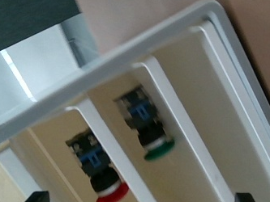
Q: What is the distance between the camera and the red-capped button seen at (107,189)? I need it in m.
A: 0.326 meters, roughly.
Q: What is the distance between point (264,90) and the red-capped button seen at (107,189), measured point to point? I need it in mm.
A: My estimate is 190 millimeters.
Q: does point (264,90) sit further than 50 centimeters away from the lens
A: no
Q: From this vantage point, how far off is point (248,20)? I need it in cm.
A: Its depth is about 27.6 centimeters.
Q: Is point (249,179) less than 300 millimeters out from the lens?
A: no
